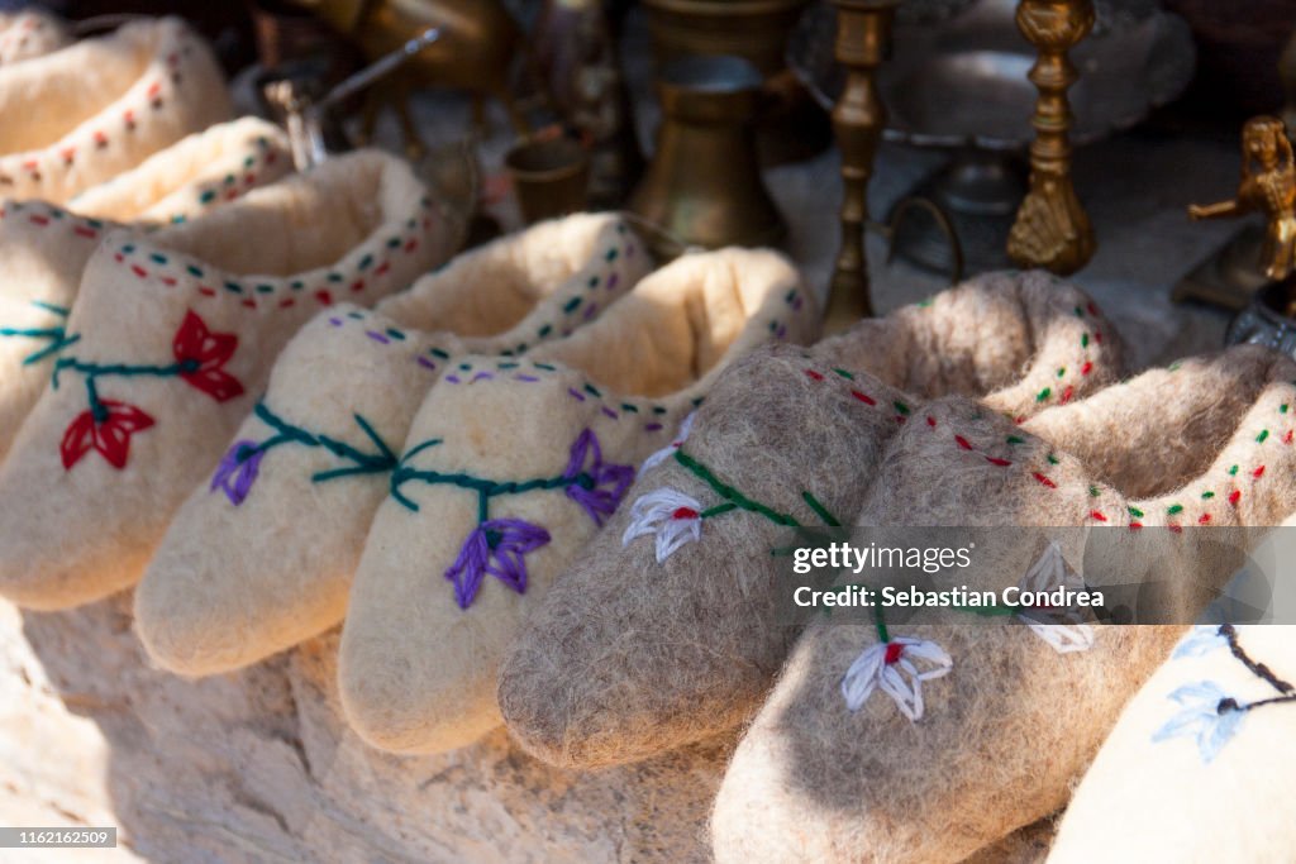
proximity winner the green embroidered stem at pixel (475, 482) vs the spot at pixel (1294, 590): The spot at pixel (1294, 590)
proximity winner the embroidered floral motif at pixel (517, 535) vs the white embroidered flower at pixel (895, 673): The white embroidered flower
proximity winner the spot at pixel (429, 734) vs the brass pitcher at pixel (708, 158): The spot at pixel (429, 734)
